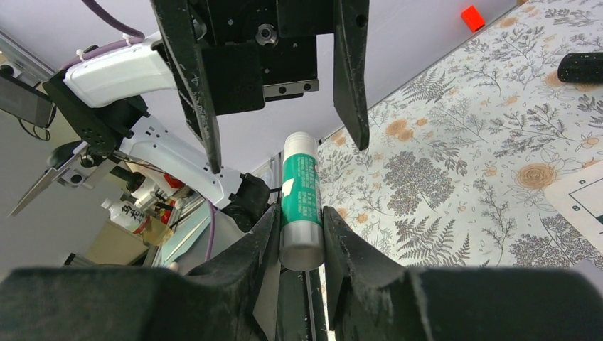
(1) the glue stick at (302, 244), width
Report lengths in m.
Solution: 0.018 m
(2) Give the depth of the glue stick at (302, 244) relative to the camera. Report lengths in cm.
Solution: 12.1 cm
